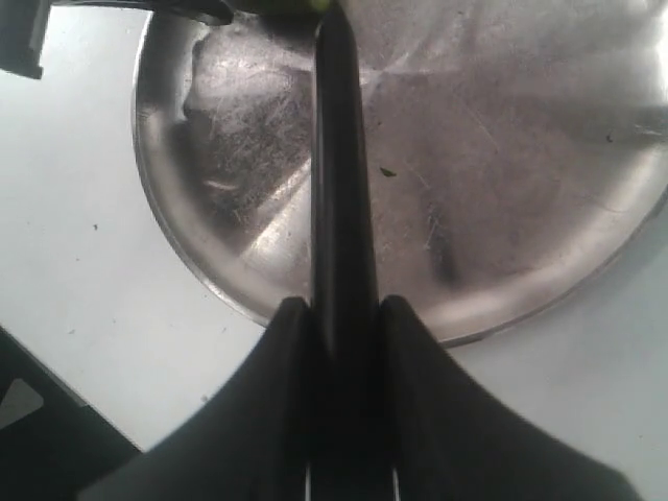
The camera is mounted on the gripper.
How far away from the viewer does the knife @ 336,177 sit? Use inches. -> 4.7 in
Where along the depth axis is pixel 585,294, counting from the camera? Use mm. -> 208 mm
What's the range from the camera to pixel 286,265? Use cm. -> 24.4 cm
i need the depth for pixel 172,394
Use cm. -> 25.6 cm
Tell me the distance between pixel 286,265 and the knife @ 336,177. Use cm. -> 13.0 cm
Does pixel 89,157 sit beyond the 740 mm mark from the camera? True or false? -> false
